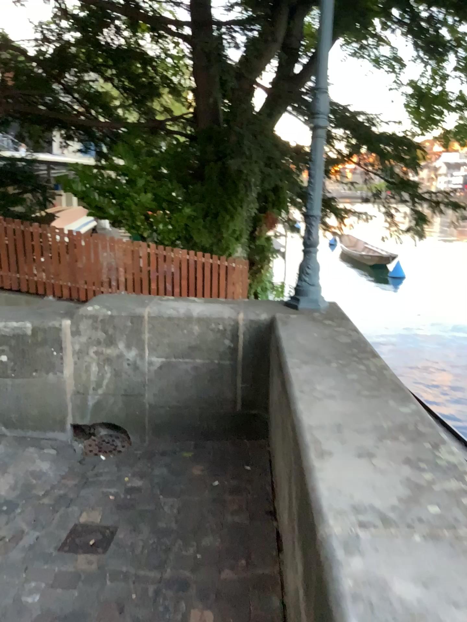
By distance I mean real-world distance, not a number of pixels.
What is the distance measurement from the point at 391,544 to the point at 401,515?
0.12 metres

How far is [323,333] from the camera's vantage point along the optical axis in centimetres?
258

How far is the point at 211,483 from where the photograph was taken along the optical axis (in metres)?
2.64

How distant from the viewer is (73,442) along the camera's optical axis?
3053mm

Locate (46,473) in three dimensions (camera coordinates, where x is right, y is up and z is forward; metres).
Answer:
(-0.97, -0.89, 2.70)

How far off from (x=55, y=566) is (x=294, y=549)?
3.03 ft

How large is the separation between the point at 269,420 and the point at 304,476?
1304 millimetres

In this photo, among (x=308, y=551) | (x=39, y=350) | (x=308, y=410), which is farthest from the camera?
(x=39, y=350)

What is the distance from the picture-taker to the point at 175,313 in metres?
3.02

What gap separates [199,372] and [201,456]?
1.58 ft

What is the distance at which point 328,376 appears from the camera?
78.9 inches

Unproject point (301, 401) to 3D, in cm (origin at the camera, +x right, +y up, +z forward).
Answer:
(24, -33, 178)

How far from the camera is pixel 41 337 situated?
3.05m

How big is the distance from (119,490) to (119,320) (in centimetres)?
96

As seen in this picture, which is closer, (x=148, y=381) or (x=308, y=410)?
(x=308, y=410)

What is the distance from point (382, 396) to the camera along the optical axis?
1809 millimetres

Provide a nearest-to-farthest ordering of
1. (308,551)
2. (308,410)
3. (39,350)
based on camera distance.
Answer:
(308,551), (308,410), (39,350)

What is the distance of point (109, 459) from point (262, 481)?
2.88 ft

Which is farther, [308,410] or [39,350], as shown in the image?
[39,350]

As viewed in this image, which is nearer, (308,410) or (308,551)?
(308,551)

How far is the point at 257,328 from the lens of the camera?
2943 millimetres

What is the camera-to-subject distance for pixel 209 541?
2172 mm

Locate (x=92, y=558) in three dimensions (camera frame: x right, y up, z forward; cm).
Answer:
(-56, -101, 205)
